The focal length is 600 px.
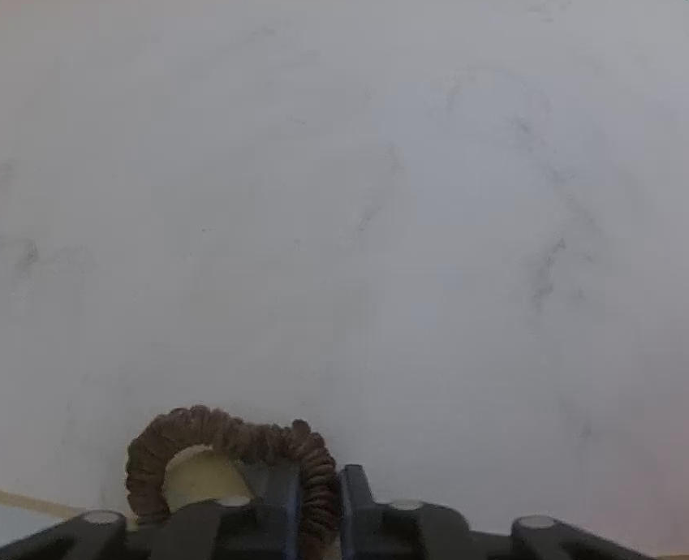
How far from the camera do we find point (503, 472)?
0.17 metres

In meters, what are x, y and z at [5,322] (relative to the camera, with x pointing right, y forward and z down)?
(-0.123, 0.195, 0.013)

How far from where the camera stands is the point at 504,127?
0.23 m

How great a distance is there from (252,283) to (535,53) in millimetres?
166

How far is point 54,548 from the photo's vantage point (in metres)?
0.07

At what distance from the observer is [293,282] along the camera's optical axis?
20.0cm

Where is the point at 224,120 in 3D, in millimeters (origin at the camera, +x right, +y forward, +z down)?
(-48, 235, -65)

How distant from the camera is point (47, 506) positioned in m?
0.17

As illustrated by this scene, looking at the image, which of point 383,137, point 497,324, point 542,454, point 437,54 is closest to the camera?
point 542,454

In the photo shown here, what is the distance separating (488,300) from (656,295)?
6.5cm

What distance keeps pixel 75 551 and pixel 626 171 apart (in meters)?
0.23

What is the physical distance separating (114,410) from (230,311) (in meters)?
0.05

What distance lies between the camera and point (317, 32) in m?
0.26

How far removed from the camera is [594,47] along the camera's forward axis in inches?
10.14

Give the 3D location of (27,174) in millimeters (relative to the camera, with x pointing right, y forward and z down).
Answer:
(-132, 227, -47)

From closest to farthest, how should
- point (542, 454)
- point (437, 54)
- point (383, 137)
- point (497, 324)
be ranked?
1. point (542, 454)
2. point (497, 324)
3. point (383, 137)
4. point (437, 54)

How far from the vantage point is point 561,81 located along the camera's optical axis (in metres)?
0.24

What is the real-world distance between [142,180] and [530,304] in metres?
0.15

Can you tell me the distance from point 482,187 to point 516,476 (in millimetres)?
104

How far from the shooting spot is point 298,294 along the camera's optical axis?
0.650ft

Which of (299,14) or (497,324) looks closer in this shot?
(497,324)
